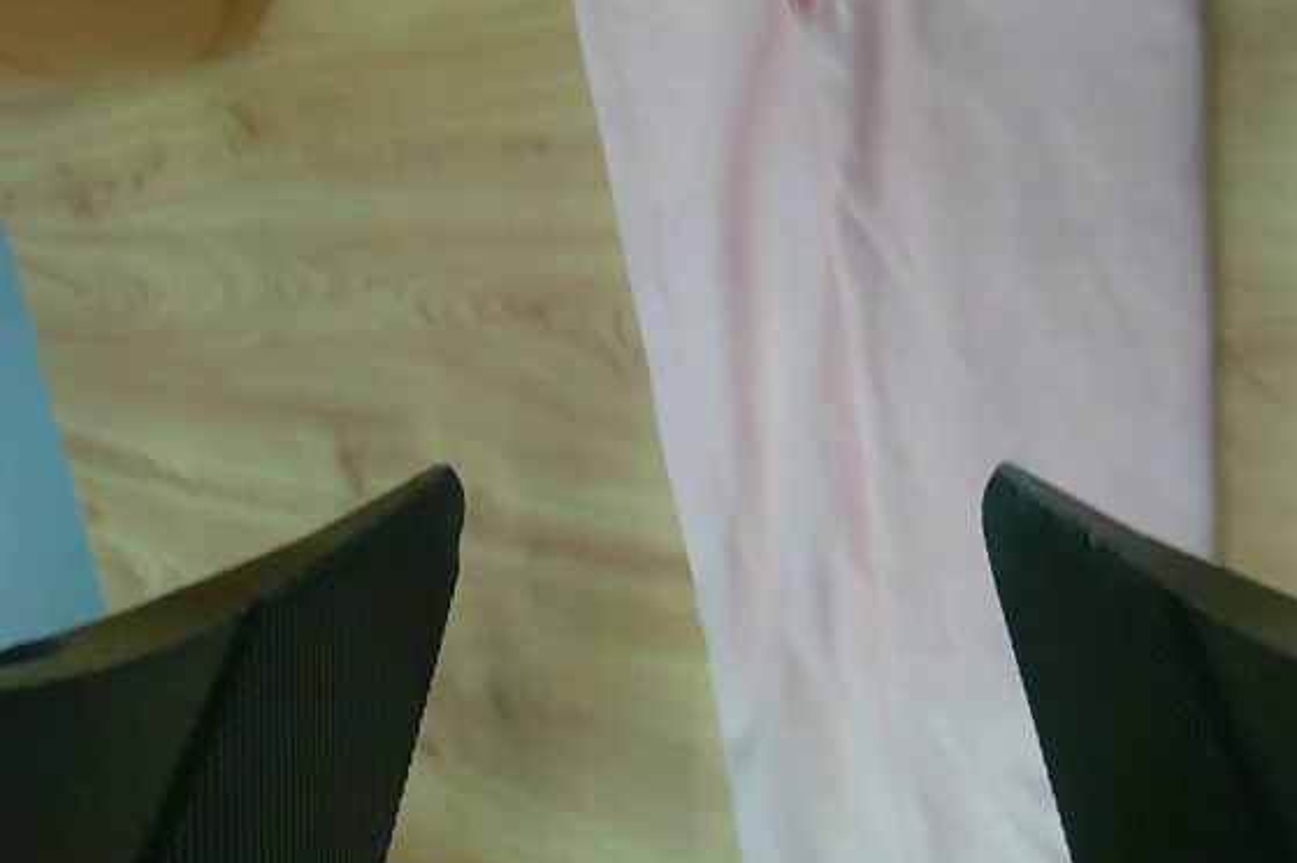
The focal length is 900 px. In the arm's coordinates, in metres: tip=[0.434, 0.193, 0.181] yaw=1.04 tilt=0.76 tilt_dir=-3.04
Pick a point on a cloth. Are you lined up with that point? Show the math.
Cloth: pixel (894, 40)
Spot straight below the gripper: (982, 305)
Gap right in the picture ≈ -0.032 m
Gap up in the picture ≈ 0.080 m
Picture right, in the arm's axes = (cos(yaw), sin(yaw)) = (cos(1.04), sin(1.04)) = (0.506, 0.862)
Picture up, in the arm's axes = (-sin(yaw), cos(yaw)) = (-0.862, 0.506)
Move = gap right * picture right + gap up * picture up = -0.032 * (0.506, 0.862) + 0.080 * (-0.862, 0.506) = (-0.085, 0.013) m
New position = tip + move = (0.434, 0.193) + (-0.085, 0.013) = (0.349, 0.206) m
Distance to move = sqrt((-0.085)^2 + 0.013^2) = 0.086 m
Lined up (within 0.02 m)? 0.086 >= 0.02, so no
